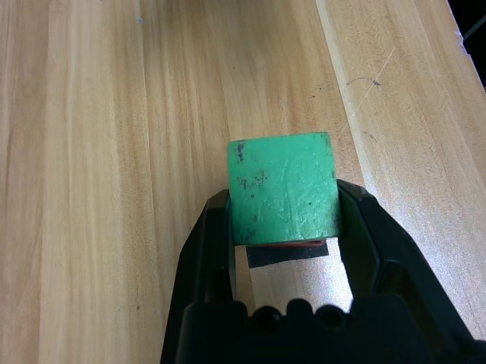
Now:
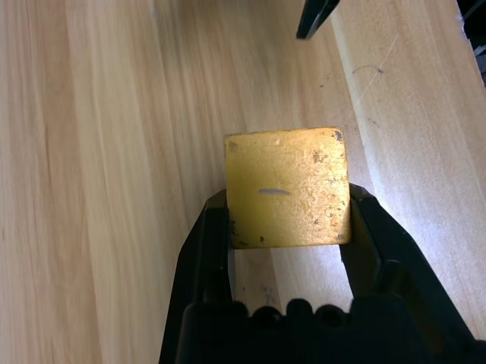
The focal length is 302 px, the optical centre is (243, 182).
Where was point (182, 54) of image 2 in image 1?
[166, 61]
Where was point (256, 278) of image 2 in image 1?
hidden
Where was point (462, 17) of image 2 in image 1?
[460, 33]
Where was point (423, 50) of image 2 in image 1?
[421, 64]
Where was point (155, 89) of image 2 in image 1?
[134, 95]
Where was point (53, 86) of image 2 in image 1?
[25, 88]
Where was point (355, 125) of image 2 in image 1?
[349, 139]
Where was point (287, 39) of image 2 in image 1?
[277, 48]
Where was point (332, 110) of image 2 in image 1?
[325, 122]
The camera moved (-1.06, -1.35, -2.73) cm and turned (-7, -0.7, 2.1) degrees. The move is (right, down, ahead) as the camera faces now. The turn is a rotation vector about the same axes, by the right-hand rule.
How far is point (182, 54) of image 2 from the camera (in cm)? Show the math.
Same point in image 1: (166, 61)
Lens distortion: small
Corrected for the turn = (166, 61) rotated by (7, 0.7, -2.1) degrees = (160, 19)
Shift in y = 19 − 54 = -35 px
Pixels from centre = 19 − 182 = -163 px
Depth = (focal length × move down − pixels from centre × move ahead) / shift = (302 × (-1.35) − (-163) × (-2.73)) / (-35) = (-407.7 − 444.99) / (-35) = -852.69 / (-35) = 24.4 cm
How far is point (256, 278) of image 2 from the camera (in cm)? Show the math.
Same point in image 1: hidden, so can't triangulate
Depth ≈ 21.5 cm
